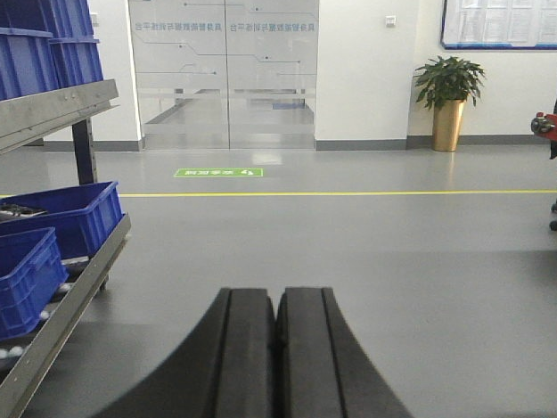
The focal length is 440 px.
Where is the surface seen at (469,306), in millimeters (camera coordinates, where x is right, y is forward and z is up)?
(769, 1804, -390)

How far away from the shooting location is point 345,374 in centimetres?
9.0

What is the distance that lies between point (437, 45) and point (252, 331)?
4.869m

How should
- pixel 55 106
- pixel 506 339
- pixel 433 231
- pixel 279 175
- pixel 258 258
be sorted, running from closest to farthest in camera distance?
pixel 55 106, pixel 506 339, pixel 258 258, pixel 433 231, pixel 279 175

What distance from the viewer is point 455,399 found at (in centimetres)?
133.9

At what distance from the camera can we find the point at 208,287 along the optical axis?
191.7 cm

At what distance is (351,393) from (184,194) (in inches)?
121.57

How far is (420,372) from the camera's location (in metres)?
1.441

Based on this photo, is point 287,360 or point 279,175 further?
point 279,175

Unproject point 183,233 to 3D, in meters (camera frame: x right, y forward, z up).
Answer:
(-0.534, 2.461, -0.136)

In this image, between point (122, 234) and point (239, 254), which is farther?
point (239, 254)

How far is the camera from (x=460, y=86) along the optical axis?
414.2 cm

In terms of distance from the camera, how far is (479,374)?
1.439m

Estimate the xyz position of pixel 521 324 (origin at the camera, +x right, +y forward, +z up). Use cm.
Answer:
(91.3, 168.8, -43.4)

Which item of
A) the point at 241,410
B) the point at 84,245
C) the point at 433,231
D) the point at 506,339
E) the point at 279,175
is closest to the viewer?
the point at 241,410

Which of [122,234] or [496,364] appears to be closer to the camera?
[496,364]

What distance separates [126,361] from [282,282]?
743 mm

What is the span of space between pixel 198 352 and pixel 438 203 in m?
3.066

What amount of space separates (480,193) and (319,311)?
11.011 feet

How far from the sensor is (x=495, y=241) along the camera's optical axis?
2.383 meters

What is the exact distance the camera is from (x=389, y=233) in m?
2.494

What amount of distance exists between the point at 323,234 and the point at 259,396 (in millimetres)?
2395

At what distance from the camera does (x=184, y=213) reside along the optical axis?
2750mm
